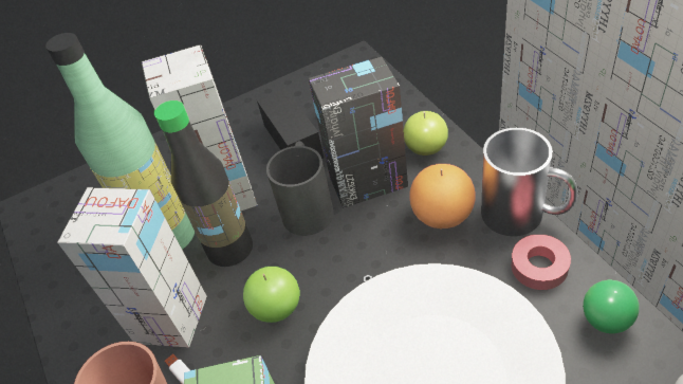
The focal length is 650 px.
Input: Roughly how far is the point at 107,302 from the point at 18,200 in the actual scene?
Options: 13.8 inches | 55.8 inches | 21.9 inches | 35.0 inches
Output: 13.8 inches
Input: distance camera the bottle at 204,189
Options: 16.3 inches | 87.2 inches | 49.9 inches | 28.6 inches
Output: 28.6 inches
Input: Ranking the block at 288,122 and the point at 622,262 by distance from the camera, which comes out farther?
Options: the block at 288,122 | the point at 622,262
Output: the point at 622,262
